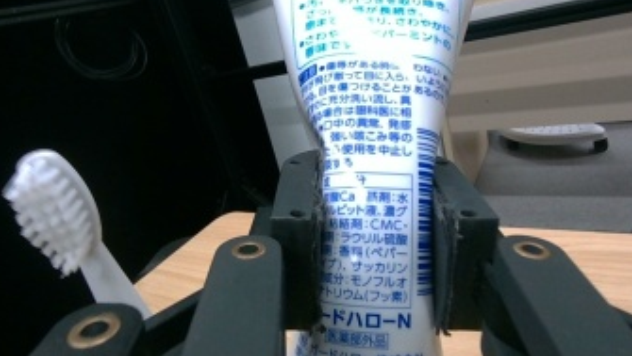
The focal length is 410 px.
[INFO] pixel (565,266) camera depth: 6.6 centimeters
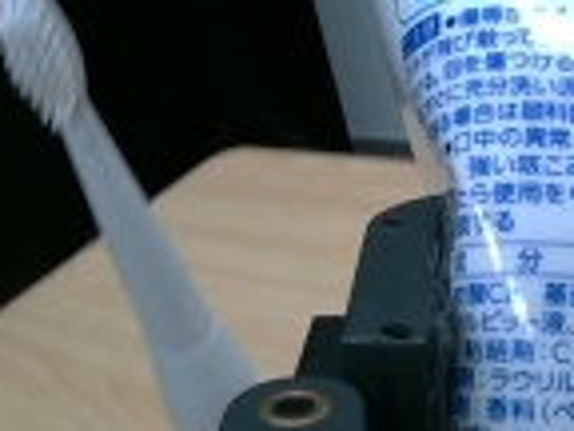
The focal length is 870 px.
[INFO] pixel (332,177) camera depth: 60.0 centimeters
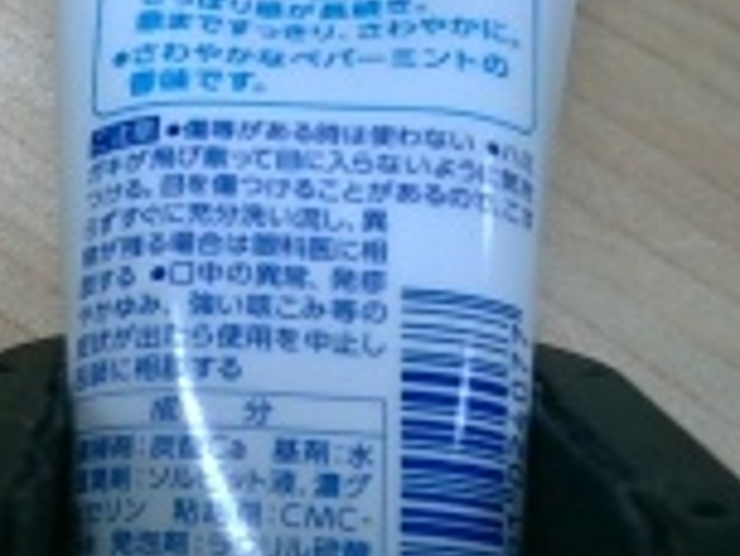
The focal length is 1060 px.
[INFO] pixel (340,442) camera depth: 7.7 centimeters
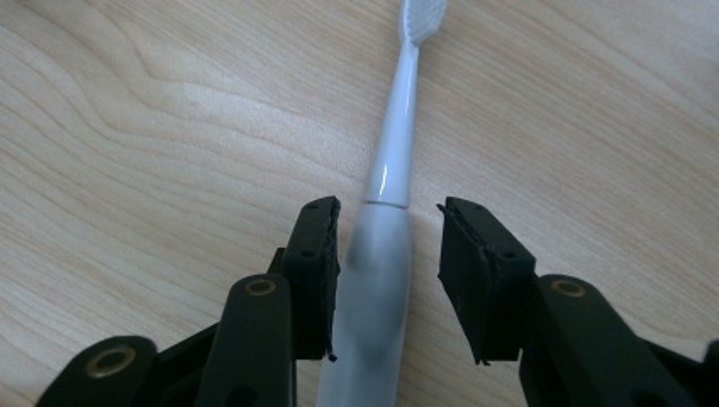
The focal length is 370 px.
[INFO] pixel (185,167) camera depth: 13.8 centimeters
